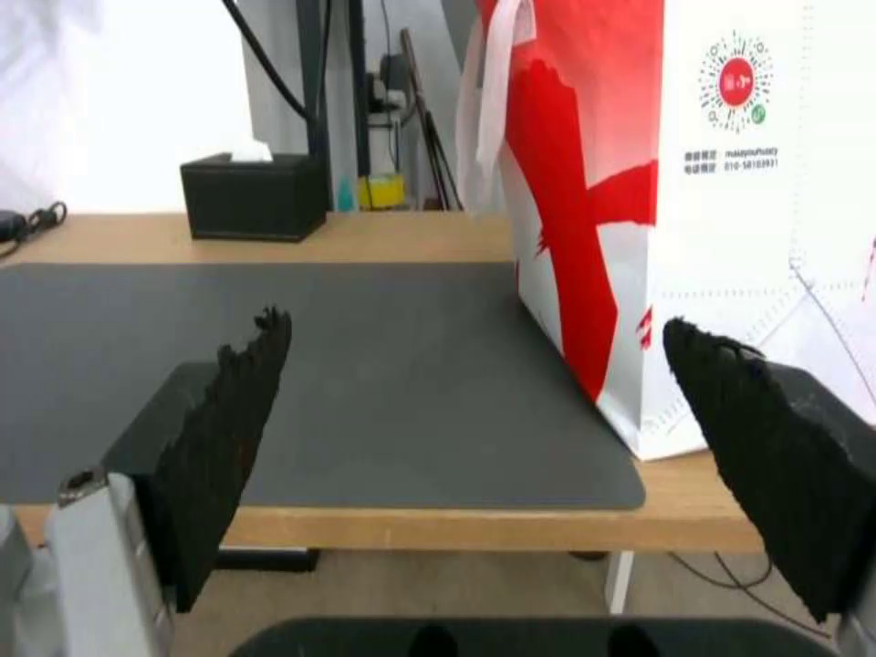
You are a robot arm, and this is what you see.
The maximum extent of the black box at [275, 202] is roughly 23.7cm.
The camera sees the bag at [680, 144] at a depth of 27.4cm.
